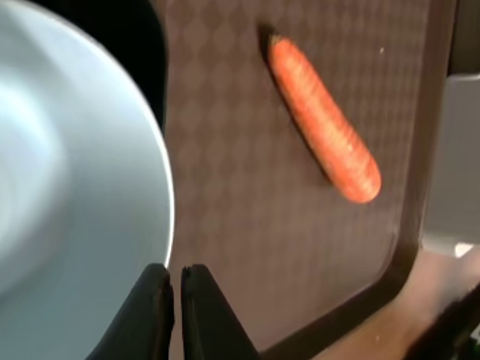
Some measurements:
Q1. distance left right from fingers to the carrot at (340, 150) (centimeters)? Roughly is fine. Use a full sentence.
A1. The left/right gap between the gripper fingers and the carrot at (340, 150) measures 9 cm right.

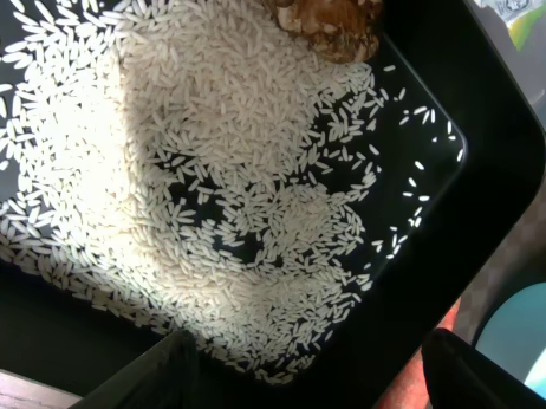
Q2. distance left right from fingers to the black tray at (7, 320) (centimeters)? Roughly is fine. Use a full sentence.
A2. The left/right gap between the gripper fingers and the black tray at (7, 320) measures 10 cm left.

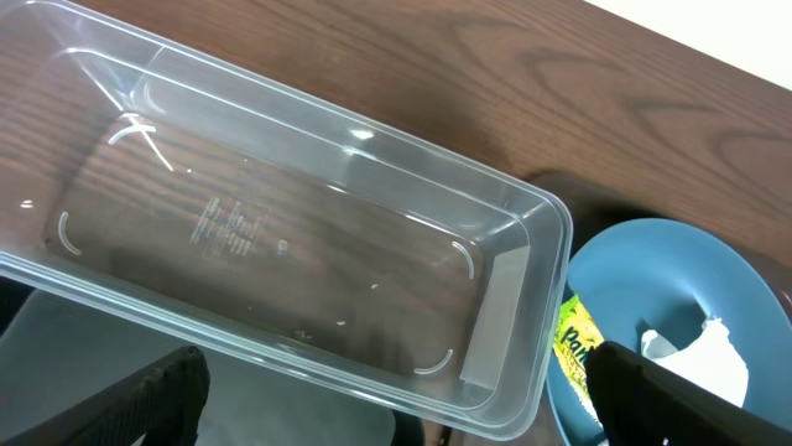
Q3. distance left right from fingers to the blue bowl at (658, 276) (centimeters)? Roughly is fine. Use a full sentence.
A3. The left/right gap between the gripper fingers and the blue bowl at (658, 276) measures 21 cm right.

